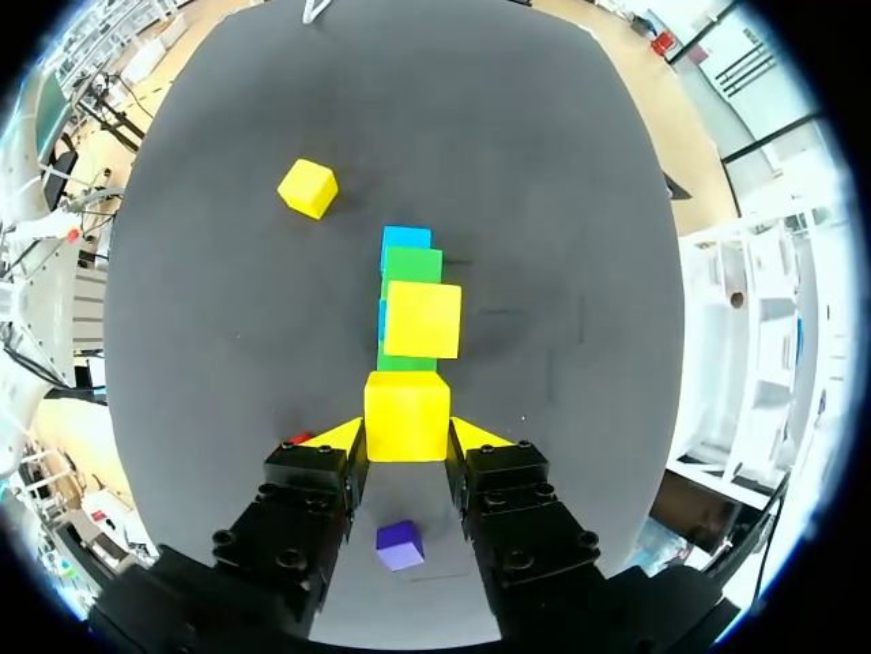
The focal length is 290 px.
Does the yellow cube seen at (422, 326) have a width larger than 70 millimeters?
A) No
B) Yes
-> A)
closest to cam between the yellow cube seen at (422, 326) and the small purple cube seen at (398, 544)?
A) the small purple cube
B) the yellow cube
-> B)
